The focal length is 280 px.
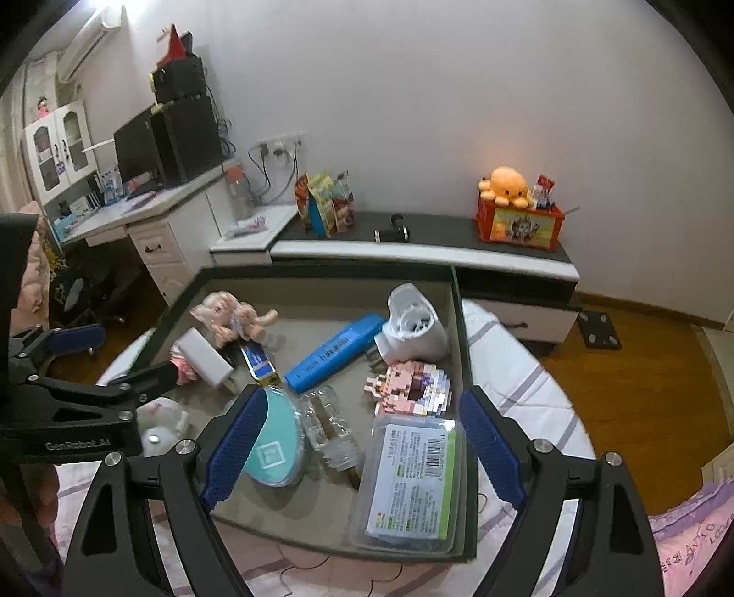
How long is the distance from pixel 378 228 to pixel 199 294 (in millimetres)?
892

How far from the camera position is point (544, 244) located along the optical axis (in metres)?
0.904

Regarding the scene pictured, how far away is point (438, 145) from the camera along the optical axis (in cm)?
95.0

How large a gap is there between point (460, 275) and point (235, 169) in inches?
41.85

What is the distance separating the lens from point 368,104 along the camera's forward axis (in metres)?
0.885

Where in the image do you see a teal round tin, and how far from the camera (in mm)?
(275, 442), 164 mm

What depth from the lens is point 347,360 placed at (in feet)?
0.797

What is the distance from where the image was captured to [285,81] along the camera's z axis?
84.3 cm

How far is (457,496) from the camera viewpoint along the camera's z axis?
13.0 centimetres

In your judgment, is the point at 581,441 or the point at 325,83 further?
the point at 325,83

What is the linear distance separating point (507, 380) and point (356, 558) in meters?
0.184

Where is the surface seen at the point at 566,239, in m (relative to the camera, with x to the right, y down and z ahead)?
(0.974, -0.360, 1.049)

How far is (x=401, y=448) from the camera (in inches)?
6.16

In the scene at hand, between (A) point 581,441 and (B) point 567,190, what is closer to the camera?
(A) point 581,441

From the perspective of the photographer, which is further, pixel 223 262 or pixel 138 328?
pixel 138 328

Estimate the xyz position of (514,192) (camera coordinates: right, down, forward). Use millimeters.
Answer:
(534, -427, 818)

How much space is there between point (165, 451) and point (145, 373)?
0.271 feet

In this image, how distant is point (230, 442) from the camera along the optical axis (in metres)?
0.074
